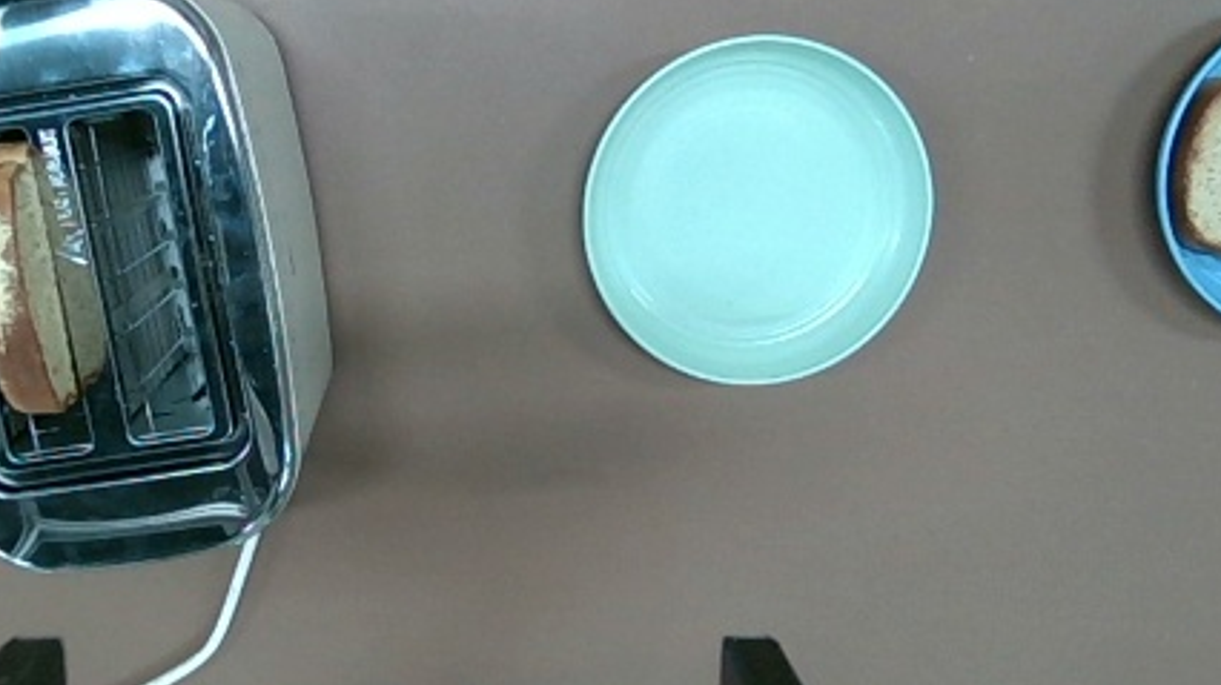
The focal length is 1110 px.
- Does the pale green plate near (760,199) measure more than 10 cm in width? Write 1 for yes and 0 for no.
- 1
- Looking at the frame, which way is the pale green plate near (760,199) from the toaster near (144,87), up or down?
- down
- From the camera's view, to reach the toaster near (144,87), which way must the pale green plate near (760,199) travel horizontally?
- left
